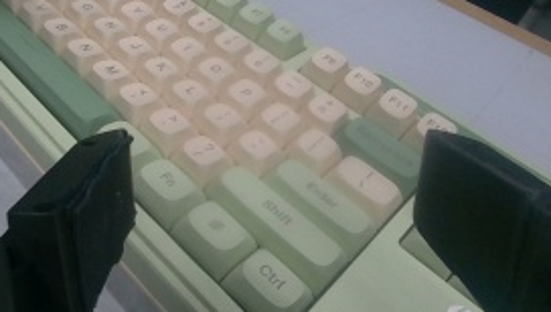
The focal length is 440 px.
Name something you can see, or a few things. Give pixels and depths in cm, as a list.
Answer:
- Ctrl key (270, 276): 12.9 cm
- spacebar (29, 63): 16.6 cm

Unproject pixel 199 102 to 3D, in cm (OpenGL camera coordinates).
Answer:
(-3.1, 2.2, -17.3)

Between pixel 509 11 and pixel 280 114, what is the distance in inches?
62.88

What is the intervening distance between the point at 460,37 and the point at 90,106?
1.001 ft

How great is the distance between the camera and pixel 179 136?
15.8cm

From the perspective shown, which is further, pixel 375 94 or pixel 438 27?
pixel 438 27

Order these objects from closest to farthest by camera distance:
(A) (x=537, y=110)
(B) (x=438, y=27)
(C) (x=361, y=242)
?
(C) (x=361, y=242) → (A) (x=537, y=110) → (B) (x=438, y=27)

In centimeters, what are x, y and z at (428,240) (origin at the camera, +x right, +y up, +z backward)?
(3.3, -1.8, -9.9)

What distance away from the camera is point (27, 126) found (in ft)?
0.51

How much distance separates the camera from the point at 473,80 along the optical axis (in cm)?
31.3

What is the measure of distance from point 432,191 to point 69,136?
12.4 centimetres

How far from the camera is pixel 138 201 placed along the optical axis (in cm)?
14.5

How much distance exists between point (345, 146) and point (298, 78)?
39mm

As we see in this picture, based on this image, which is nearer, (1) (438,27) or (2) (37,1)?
(2) (37,1)

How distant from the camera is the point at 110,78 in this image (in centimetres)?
16.9

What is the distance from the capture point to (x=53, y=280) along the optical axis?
2.48 inches

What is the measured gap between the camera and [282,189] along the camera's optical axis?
0.510 feet

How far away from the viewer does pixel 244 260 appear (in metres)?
0.13
